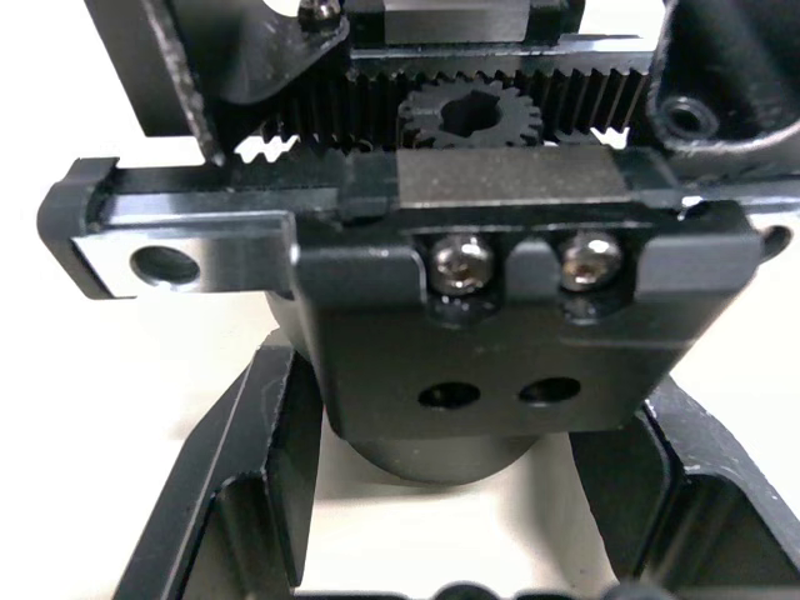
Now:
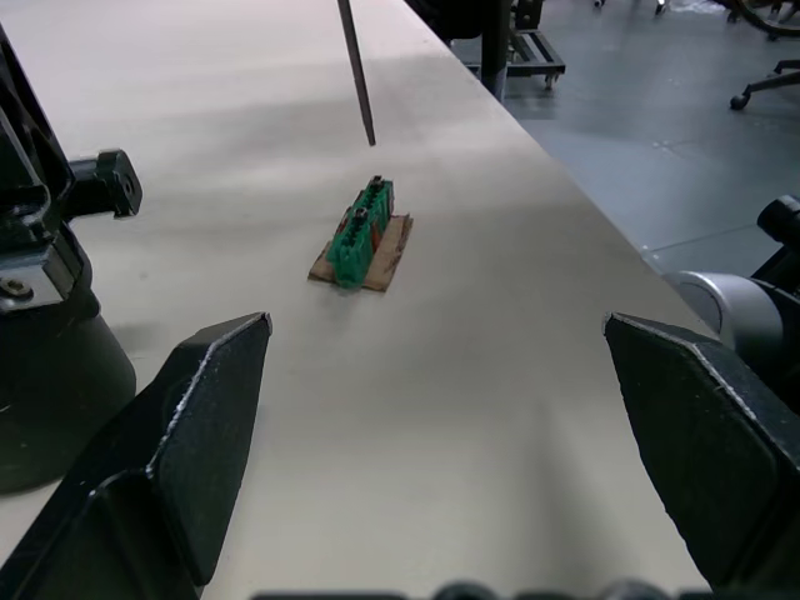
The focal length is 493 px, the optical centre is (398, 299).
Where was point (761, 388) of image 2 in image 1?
on the gripper
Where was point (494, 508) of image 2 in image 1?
out of view
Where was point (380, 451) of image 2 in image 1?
out of view
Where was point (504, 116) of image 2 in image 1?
out of view
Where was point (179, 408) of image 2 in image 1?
on the gripper
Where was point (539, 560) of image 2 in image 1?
out of view
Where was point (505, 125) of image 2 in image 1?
out of view
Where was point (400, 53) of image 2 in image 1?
out of view
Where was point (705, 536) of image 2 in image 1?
on the gripper
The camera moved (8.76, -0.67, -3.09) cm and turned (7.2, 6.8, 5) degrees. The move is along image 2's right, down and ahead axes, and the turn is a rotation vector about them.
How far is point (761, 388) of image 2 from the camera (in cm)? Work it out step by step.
Match in image 1: it moves with the camera, so can't triangulate
Depth by eye ≈ 6.7 cm
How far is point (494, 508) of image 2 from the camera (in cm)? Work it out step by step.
Match in image 1: out of view, so can't triangulate
Depth by eye ≈ 11.2 cm
